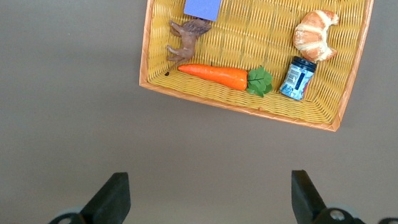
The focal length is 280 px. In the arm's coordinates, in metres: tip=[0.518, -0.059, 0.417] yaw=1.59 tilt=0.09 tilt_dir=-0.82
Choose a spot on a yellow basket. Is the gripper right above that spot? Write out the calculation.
Yellow basket: at (157, 9)
Where the gripper would land: (235, 70)
Offset right in the image ≈ -0.140 m
Offset up in the image ≈ 0.120 m
Image right, in the arm's axes = (cos(yaw), sin(yaw)) = (cos(1.59), sin(1.59)) = (-0.019, 1.000)
Image up, in the arm's axes = (-sin(yaw), cos(yaw)) = (-1.000, -0.019)
Move = offset right * image right + offset up * image up = -0.140 * (-0.019, 1.000) + 0.120 * (-1.000, -0.019) = (-0.117, -0.142) m
Goal = tip + move = (0.518, -0.059) + (-0.117, -0.142) = (0.401, -0.201) m
Length of the move = sqrt((-0.117)^2 + (-0.142)^2) = 0.184 m
Lined up (within 0.02 m)? 0.184 >= 0.02, so no
